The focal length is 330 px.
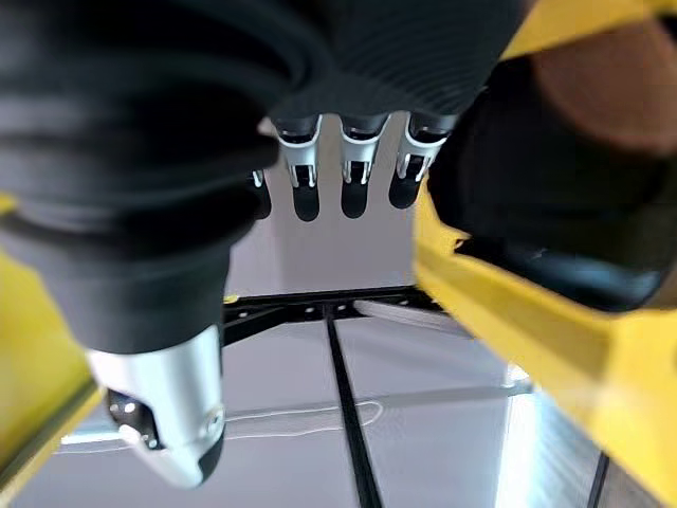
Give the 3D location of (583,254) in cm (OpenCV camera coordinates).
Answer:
(20.1, -1.2, 25.8)

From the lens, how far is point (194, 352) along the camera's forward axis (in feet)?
0.26

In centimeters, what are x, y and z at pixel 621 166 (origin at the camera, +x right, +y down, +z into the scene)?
(20.7, -7.2, 23.1)

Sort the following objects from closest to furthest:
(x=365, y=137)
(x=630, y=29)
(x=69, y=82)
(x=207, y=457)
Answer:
(x=69, y=82), (x=207, y=457), (x=365, y=137), (x=630, y=29)

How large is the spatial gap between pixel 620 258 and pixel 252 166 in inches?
11.03

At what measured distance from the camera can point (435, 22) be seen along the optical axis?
0.06 metres

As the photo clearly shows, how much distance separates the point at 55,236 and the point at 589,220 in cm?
31.3

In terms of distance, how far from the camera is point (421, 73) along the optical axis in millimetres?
73

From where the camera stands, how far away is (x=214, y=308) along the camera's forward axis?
0.256ft

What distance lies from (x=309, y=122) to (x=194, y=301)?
96 mm

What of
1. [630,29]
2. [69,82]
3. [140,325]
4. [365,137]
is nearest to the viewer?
[69,82]

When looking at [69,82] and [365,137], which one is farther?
[365,137]

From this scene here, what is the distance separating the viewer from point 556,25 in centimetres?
26.3

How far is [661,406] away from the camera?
0.786 feet

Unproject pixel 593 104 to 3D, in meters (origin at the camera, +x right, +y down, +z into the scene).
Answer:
(0.201, -0.123, 0.246)

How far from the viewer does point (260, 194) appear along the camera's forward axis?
0.18m

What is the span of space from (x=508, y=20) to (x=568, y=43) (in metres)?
0.28

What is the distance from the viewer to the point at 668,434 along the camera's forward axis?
233 mm

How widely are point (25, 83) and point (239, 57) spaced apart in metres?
0.03

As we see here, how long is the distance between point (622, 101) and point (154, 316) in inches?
12.41

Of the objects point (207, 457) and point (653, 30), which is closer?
point (207, 457)

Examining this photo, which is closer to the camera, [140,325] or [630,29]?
[140,325]

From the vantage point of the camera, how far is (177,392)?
0.08 metres
